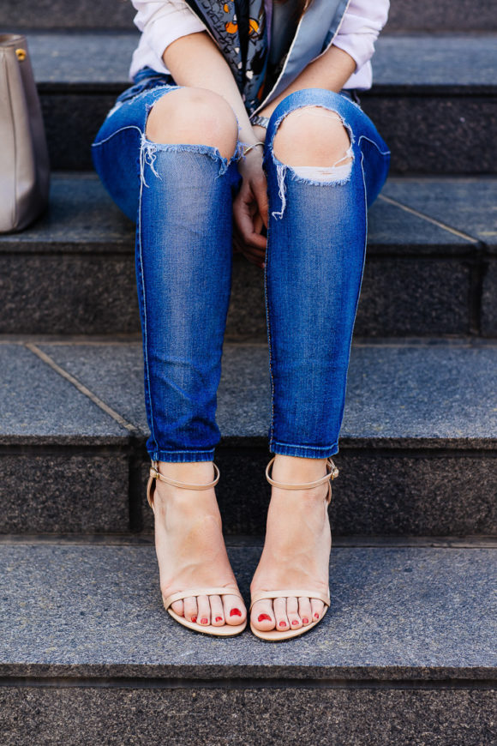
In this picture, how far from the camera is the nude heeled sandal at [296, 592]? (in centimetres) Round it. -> Approximately 128 centimetres
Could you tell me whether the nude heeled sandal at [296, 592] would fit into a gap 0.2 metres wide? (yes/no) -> Yes
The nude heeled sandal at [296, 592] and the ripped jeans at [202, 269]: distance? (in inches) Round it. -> Approximately 14 inches
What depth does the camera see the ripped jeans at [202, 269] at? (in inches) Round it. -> Approximately 50 inches
